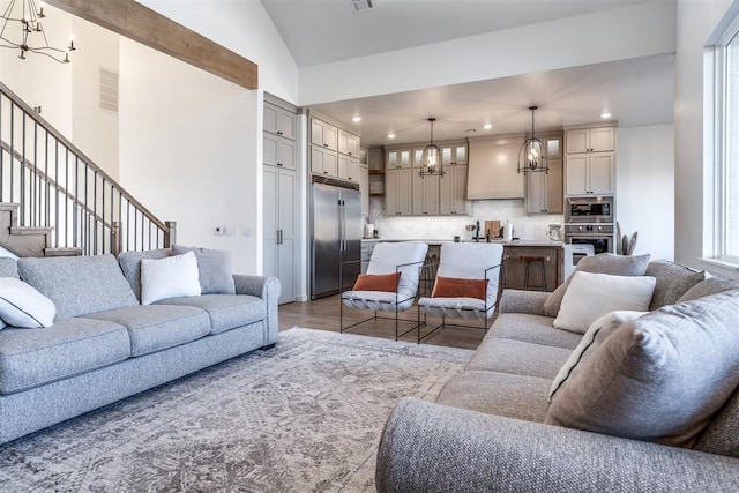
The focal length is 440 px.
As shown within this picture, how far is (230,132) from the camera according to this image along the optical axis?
5609mm

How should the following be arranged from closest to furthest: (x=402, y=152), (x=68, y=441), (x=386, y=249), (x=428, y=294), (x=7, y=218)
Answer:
(x=68, y=441) < (x=7, y=218) < (x=386, y=249) < (x=428, y=294) < (x=402, y=152)

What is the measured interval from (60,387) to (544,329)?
2.58m

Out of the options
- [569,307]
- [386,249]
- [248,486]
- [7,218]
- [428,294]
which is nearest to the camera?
[248,486]

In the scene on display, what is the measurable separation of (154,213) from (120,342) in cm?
435

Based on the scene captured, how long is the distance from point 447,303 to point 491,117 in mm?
3974

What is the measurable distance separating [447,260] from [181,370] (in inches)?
101

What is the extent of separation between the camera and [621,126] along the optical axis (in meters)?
7.23

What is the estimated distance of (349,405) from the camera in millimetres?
2508

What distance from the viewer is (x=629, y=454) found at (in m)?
0.85

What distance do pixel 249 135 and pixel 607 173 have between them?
5.47 meters

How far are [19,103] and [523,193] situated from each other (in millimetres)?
6854

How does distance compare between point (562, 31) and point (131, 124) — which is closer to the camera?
point (562, 31)

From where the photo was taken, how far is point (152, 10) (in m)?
4.17

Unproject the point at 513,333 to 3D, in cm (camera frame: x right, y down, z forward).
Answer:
(80, 48, 245)

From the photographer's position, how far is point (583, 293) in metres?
2.53

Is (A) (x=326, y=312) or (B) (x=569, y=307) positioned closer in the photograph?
(B) (x=569, y=307)

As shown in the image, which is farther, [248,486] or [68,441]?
[68,441]

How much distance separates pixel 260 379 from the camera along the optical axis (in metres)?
2.95

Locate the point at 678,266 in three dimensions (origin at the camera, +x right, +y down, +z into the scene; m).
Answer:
(1.69, 0.11, 2.39)

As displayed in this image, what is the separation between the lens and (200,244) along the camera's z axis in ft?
19.4

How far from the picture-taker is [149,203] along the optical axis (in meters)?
6.33

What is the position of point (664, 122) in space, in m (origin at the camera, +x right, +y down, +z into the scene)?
(4.75, -1.99, 7.04)
